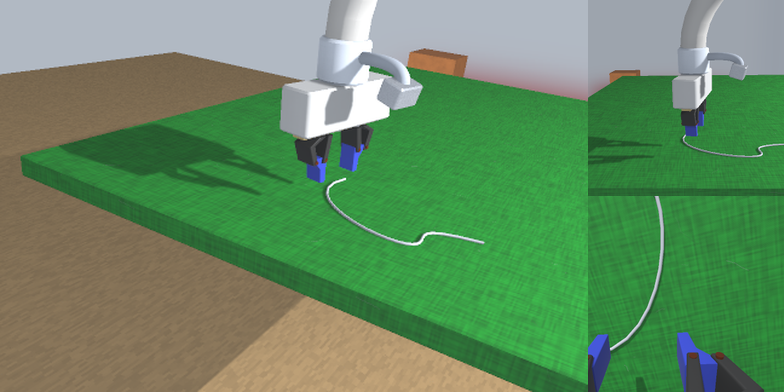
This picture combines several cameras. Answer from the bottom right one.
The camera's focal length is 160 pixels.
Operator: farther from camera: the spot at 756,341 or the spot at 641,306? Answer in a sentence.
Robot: The spot at 756,341 is further away.
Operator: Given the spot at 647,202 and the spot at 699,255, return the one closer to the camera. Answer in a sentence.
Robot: The nearer one is the spot at 647,202.
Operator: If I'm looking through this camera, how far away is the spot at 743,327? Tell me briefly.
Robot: Somewhere near 0.178 meters.
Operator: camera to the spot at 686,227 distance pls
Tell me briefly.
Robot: About 0.136 meters.
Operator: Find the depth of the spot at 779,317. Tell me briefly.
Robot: Close to 0.180 meters.
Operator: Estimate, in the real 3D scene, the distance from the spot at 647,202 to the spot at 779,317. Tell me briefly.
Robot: Straight line: 0.162 meters.
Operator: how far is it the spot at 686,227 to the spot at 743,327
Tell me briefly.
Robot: About 0.113 meters apart.
